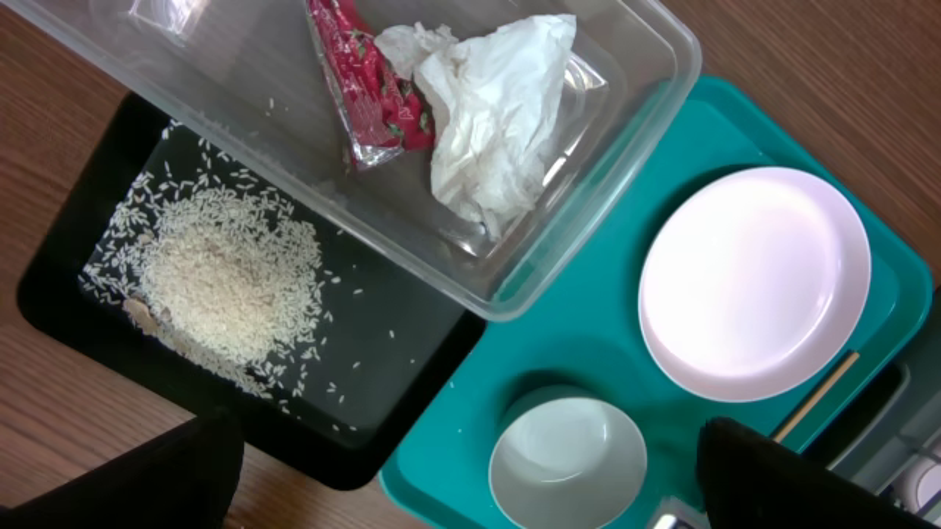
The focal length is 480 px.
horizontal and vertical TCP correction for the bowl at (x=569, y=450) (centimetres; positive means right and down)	[8.3, 24.7]
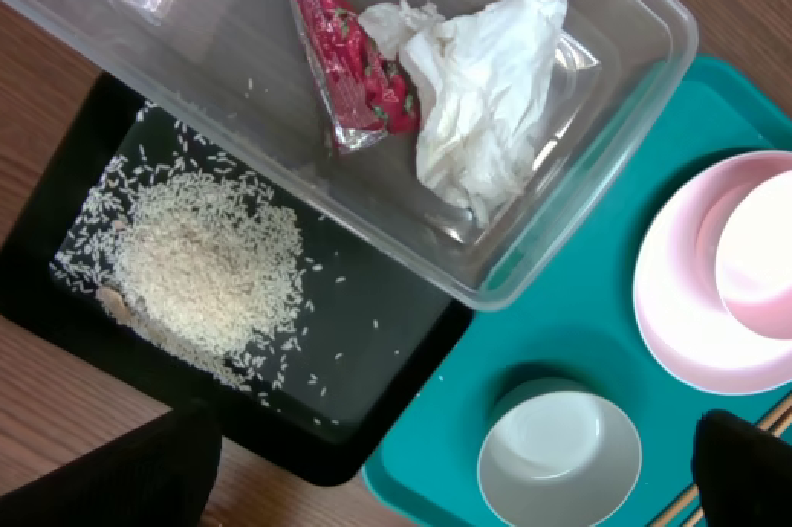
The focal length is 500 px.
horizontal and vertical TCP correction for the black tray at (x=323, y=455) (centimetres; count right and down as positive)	[-10.5, 23.8]
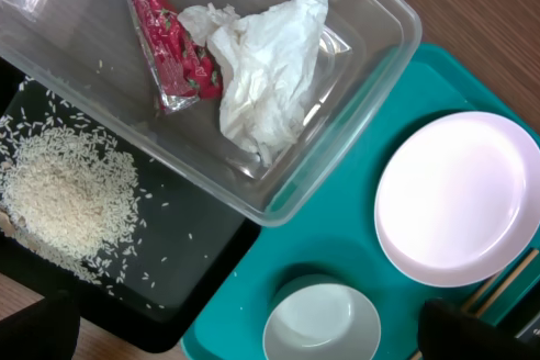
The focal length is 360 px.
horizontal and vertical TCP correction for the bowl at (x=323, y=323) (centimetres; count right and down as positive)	[8.3, 24.7]
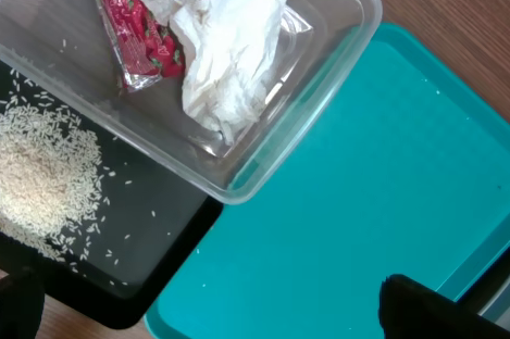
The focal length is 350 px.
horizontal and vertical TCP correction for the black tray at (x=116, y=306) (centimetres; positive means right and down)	[-10.6, 24.0]
